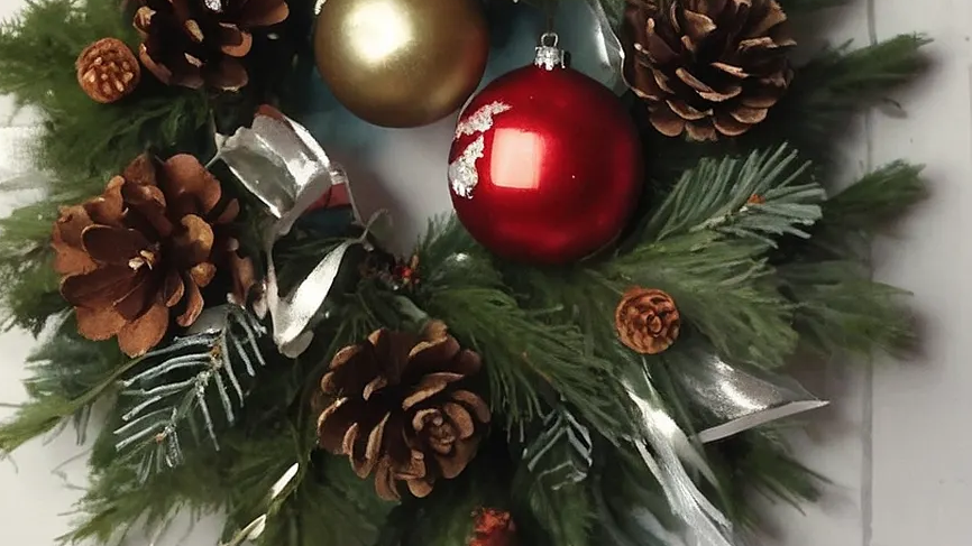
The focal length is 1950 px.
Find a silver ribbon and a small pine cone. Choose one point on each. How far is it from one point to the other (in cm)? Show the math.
Silver ribbon: at (286, 200), depth: about 67.7 cm
Small pine cone: at (148, 253), depth: about 66.1 cm
Difference across the image: about 4.9 cm
Depth difference = 67.7 - 66.1 = 1.6 cm
Straight-line distance = sqrt(difference across the image^2 + depth difference^2) = sqrt(4.9^2 + 1.6^2) = 5.2 cm
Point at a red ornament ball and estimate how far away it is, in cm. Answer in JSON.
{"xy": [546, 163], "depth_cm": 65.6}
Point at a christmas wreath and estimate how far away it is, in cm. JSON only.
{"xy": [562, 179], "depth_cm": 65.7}
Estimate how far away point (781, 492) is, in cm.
72.9
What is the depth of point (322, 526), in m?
0.713
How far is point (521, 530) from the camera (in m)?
0.712
